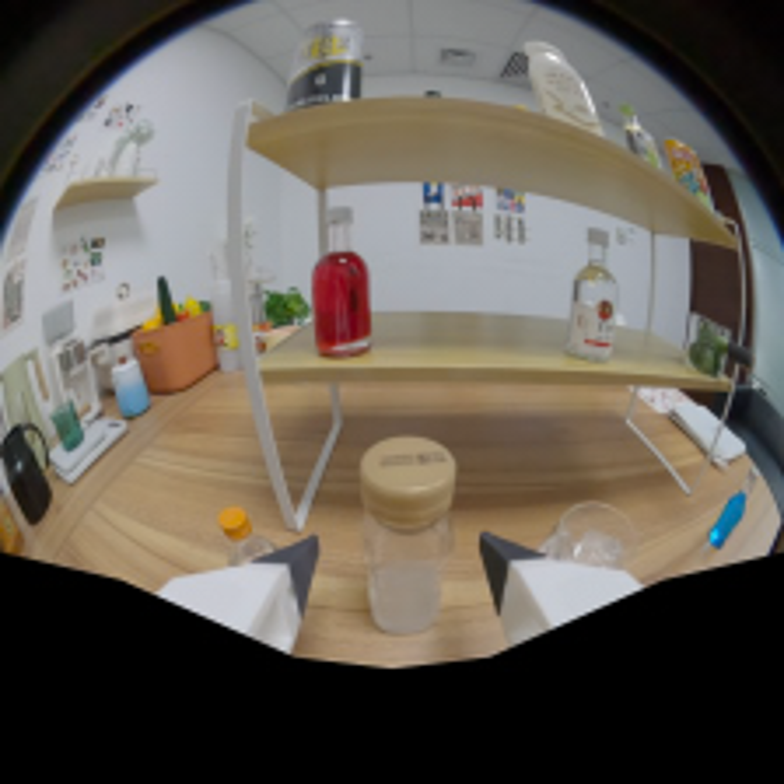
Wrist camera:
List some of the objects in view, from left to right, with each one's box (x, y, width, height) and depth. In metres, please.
1. orange basket: [133, 312, 84, 80], 0.530 m
2. white plastic bottle: [210, 252, 32, 119], 0.590 m
3. clear glass bottle: [217, 508, 59, 59], 0.149 m
4. red liquid bottle: [312, 206, 59, 151], 0.179 m
5. clear jar with tan lid: [360, 438, 95, 196], 0.107 m
6. clear glass bowl: [542, 500, 95, 67], 0.166 m
7. clear glass bottle: [567, 228, 53, 132], 0.167 m

